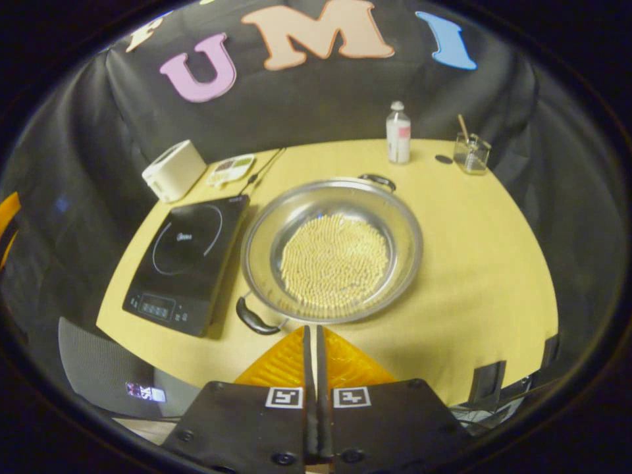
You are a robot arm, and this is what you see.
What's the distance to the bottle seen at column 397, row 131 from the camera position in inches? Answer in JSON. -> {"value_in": 16.6}
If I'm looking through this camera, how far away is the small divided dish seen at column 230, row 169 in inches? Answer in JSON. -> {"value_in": 25.5}
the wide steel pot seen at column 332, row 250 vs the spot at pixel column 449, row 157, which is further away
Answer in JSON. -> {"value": "spot at pixel column 449, row 157"}
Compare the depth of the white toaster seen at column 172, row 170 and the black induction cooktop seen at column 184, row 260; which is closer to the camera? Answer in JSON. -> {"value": "black induction cooktop"}
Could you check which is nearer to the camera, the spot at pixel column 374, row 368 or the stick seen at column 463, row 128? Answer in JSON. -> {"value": "spot at pixel column 374, row 368"}
